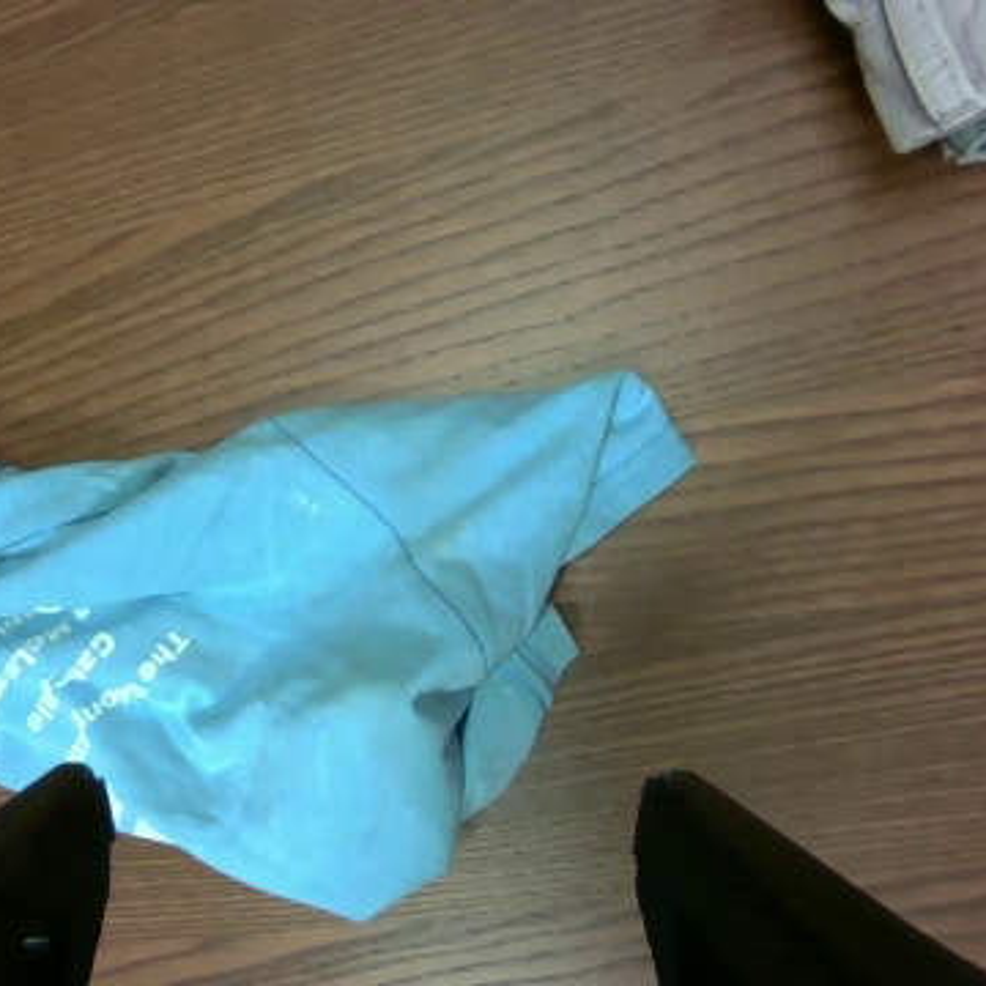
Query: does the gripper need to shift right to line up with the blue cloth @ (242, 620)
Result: no
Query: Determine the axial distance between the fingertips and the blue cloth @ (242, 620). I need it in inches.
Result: It's 8 in.
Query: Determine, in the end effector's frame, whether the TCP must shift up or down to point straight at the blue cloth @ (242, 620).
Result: You'd move down.
